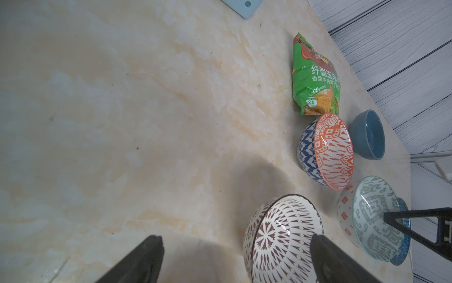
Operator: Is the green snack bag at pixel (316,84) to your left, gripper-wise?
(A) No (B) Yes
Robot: (A) No
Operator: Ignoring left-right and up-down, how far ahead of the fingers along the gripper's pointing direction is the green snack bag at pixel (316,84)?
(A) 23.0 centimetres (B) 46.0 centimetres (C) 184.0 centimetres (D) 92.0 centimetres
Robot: (A) 23.0 centimetres
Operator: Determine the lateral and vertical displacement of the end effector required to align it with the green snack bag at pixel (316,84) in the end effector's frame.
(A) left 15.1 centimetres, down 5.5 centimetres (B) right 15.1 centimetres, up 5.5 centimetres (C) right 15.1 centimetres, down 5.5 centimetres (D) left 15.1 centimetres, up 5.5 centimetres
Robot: (B) right 15.1 centimetres, up 5.5 centimetres
